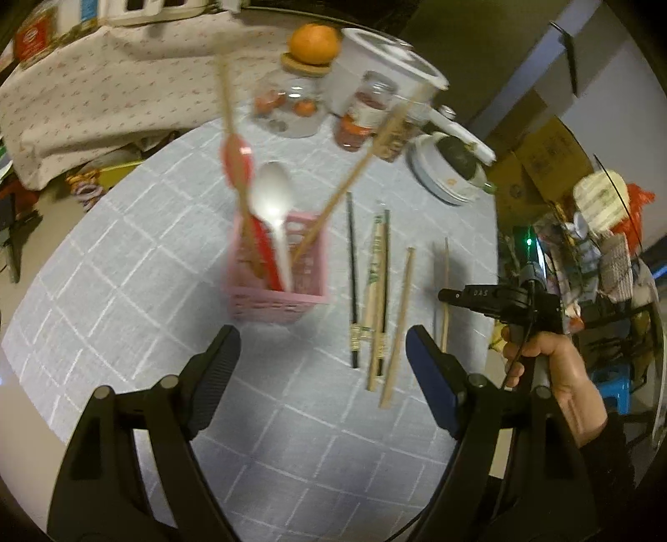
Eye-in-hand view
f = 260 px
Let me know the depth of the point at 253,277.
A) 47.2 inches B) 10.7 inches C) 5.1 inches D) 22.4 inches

B

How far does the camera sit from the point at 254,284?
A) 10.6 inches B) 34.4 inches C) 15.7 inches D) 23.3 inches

A

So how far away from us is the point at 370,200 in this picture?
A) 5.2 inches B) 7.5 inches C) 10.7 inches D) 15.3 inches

D

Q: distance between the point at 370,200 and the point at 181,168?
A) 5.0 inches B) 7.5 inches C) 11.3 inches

C

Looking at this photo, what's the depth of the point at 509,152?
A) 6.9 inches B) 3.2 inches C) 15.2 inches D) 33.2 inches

D

